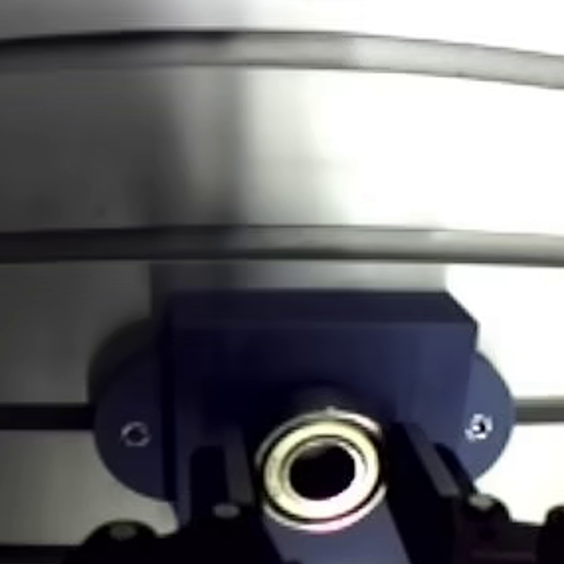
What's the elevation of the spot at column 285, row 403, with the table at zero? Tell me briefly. Its height is 2.7 centimetres.
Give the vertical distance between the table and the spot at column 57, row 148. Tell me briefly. It's 0.0 centimetres up.
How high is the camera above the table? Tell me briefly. It's 18.9 centimetres up.
